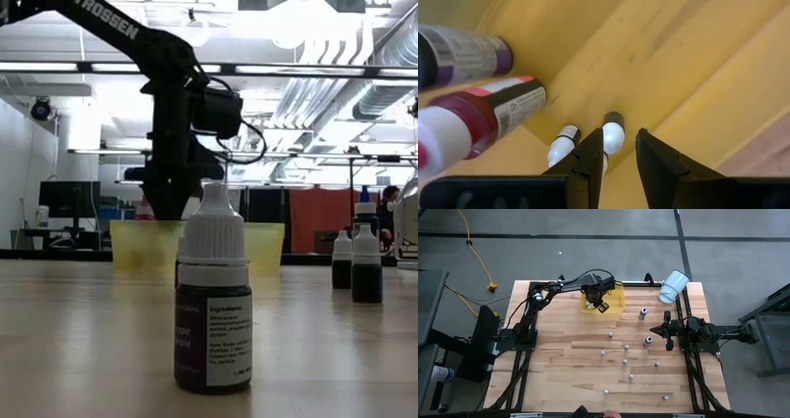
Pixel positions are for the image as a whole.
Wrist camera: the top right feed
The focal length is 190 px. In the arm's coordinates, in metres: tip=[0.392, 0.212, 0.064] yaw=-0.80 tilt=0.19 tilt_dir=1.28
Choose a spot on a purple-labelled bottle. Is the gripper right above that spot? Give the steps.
Purple-labelled bottle: pixel (462, 55)
Where the gripper would land: (623, 124)
Gap right in the picture ≈ -0.093 m
Gap up in the picture ≈ 0.048 m
Picture right, in the arm's axes = (cos(yaw), sin(yaw)) = (cos(-0.80), sin(-0.80)) = (0.697, -0.717)
Picture up, in the arm's axes = (-sin(yaw), cos(yaw)) = (0.717, 0.697)
Move = gap right × picture right + gap up × picture up = -0.093 × (0.697, -0.717) + 0.048 × (0.717, 0.697) = (-0.030, 0.100) m
Goal = tip + move = (0.392, 0.212) + (-0.030, 0.100) = (0.362, 0.312) m
Length of the move = √((-0.030)² + 0.100²) = 0.104 m
Lined up (within 0.02 m)? 0.104 ≥ 0.02, so no
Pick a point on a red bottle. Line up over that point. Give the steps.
Red bottle: pixel (488, 113)
Where the gripper would land: (623, 124)
Gap right in the picture ≈ -0.070 m
Gap up in the picture ≈ 0.017 m
Picture right, in the arm's axes = (cos(yaw), sin(yaw)) = (cos(-0.80), sin(-0.80)) = (0.697, -0.717)
Picture up, in the arm's axes = (-sin(yaw), cos(yaw)) = (0.717, 0.697)
Move = gap right × picture right + gap up × picture up = -0.070 × (0.697, -0.717) + 0.017 × (0.717, 0.697) = (-0.037, 0.062) m
Goal = tip + move = (0.392, 0.212) + (-0.037, 0.062) = (0.355, 0.274) m
Length of the move = √((-0.037)² + 0.062²) = 0.072 m
Lined up before the move (within 0.02 m)? 0.072 ≥ 0.02, so no
